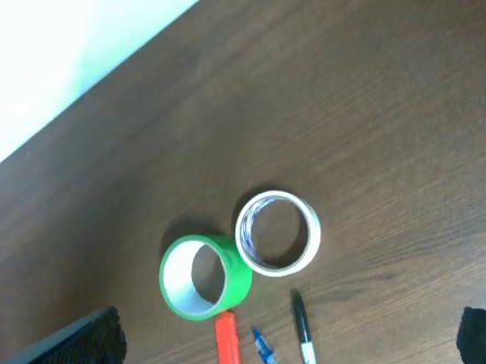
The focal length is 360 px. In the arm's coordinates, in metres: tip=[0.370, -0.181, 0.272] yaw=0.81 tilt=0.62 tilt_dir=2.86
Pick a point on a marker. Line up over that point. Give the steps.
Marker: at (299, 305)
Where the gripper would land: (381, 259)
Error right in the picture ≈ -0.085 m
Error up in the picture ≈ -0.051 m
Picture right, in the arm's axes = (cos(yaw), sin(yaw)) = (cos(0.81), sin(0.81)) = (0.689, 0.724)
Picture up, in the arm's axes = (-sin(yaw), cos(yaw)) = (-0.724, 0.689)
Move = error right × picture right + error up × picture up = -0.085 × (0.689, 0.724) + (-0.051) × (-0.724, 0.689) = (-0.022, -0.097) m
Target = tip + move = (0.370, -0.181) + (-0.022, -0.097) = (0.348, -0.278) m
Distance to move = √((-0.022)² + (-0.097)²) = 0.099 m
Lined up before moving (within 0.02 m)? 0.099 ≥ 0.02, so no
